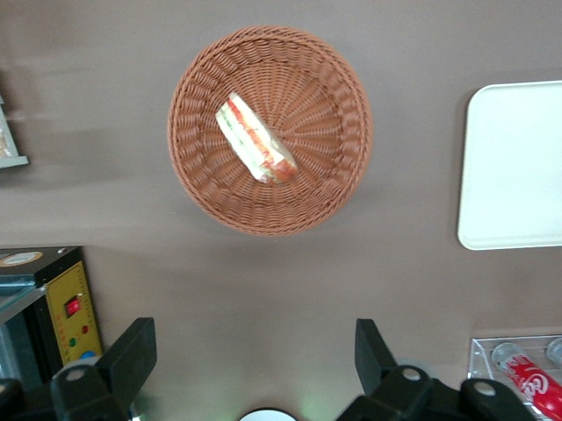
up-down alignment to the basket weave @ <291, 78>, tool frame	up: 20 centimeters
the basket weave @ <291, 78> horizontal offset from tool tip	right: 3 centimeters
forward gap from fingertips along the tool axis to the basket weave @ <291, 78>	38 centimeters
